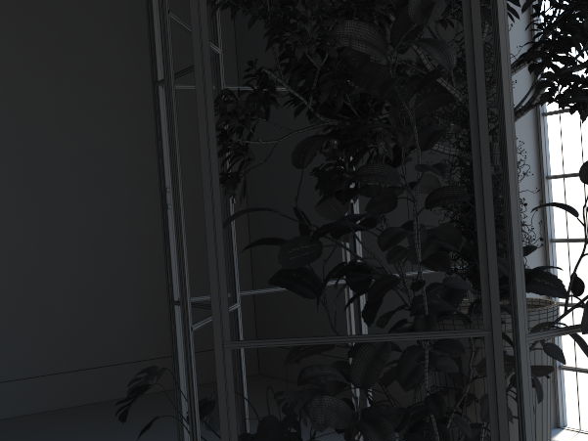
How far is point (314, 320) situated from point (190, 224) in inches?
62.0

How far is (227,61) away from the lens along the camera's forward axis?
857 centimetres

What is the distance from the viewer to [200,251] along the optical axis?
8.34 meters

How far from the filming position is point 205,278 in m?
8.36

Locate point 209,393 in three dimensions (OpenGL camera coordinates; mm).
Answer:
(-760, -1565, -7817)

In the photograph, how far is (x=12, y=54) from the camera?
750 cm

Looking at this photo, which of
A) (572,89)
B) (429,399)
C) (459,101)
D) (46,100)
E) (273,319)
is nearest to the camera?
(429,399)

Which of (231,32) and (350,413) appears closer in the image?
(350,413)

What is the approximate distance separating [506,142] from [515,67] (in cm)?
134

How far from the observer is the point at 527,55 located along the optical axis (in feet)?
10.6

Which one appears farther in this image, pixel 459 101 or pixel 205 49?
pixel 459 101

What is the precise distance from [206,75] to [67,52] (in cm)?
560

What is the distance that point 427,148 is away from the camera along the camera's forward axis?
8.11 feet

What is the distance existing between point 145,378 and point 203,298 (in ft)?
3.74

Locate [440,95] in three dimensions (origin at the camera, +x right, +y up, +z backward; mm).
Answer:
(545, 465, -3227)

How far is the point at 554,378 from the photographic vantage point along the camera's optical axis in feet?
19.0

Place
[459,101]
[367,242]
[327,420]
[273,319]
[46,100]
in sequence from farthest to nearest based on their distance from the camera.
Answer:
[273,319] > [46,100] > [367,242] > [459,101] > [327,420]

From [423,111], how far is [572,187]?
2616 mm

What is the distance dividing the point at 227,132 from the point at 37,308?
16.3ft

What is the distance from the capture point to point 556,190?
572 centimetres

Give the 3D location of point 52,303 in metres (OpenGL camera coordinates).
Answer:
(-2.11, -0.73, -7.59)

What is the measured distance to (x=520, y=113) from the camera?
3.40m

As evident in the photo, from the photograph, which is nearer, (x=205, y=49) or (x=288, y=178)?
(x=205, y=49)
